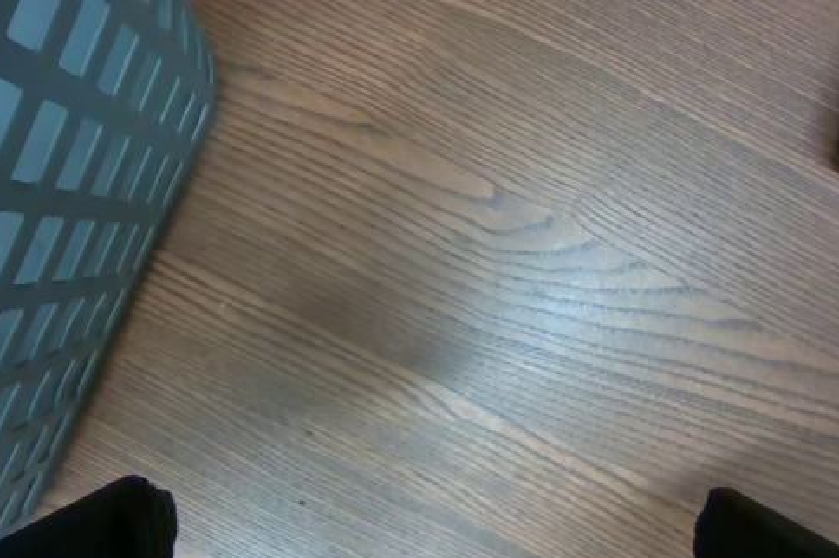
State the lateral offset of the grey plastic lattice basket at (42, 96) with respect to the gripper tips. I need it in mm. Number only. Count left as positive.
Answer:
115
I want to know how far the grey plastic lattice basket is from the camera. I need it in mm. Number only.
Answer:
166
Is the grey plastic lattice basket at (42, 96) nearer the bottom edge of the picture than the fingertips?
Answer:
no
